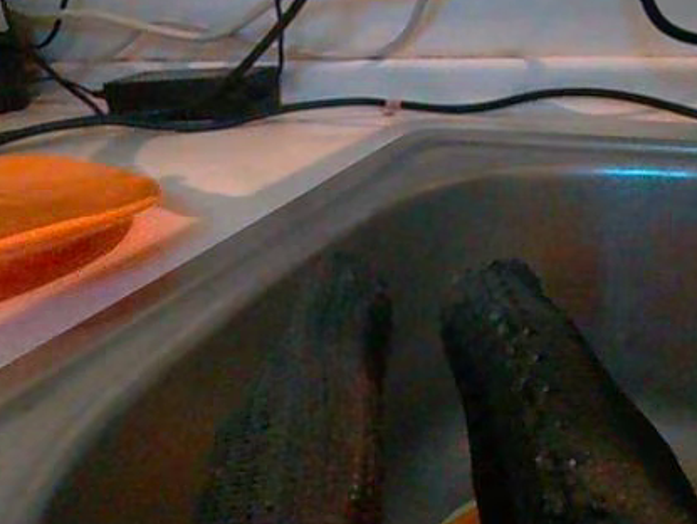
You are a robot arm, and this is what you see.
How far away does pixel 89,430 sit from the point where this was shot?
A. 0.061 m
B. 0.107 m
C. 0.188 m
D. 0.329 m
C

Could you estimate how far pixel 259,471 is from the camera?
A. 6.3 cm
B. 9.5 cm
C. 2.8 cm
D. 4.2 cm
A

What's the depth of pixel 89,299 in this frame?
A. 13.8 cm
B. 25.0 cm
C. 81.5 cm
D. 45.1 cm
B

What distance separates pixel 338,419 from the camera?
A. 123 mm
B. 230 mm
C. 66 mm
C

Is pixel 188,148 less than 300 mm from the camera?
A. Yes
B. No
B

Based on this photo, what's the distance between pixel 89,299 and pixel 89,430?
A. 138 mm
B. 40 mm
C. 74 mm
C

